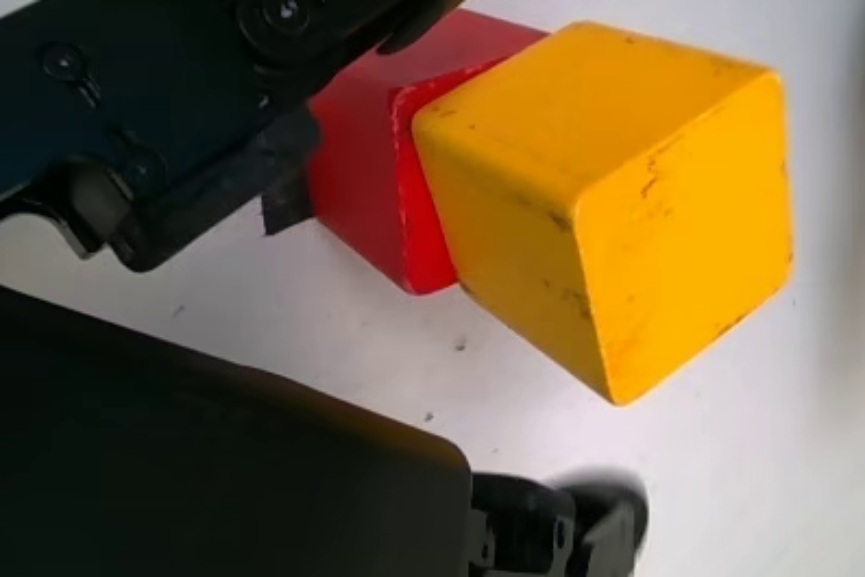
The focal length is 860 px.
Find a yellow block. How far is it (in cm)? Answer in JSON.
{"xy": [608, 181], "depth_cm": 12.8}
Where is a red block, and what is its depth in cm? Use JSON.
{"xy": [371, 197], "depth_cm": 18.2}
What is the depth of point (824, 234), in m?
0.339
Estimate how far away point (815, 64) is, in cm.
29.5
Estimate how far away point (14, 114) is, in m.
0.074
